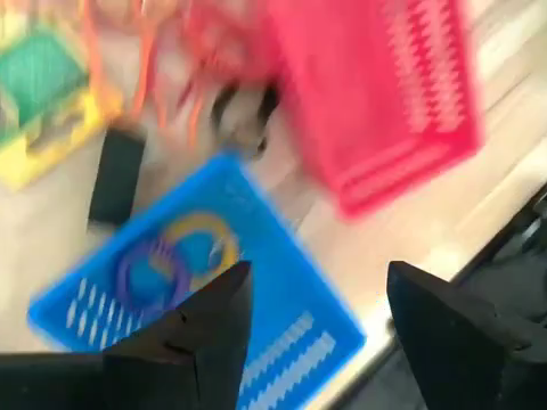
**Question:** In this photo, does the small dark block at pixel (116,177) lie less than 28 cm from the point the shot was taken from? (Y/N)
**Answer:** Y

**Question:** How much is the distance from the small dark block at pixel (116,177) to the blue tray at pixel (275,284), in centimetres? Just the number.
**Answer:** 12.9

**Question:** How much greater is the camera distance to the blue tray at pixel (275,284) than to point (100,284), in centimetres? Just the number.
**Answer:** 5.4

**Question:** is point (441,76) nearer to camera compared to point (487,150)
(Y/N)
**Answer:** Y

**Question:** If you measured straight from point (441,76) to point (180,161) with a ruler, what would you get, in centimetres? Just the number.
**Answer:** 17.5

